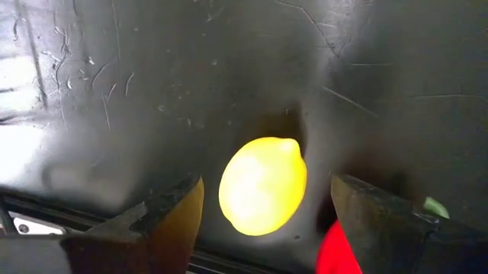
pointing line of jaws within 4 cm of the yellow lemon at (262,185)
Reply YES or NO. YES
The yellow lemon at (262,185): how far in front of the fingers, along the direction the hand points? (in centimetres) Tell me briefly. About 2.6 cm.
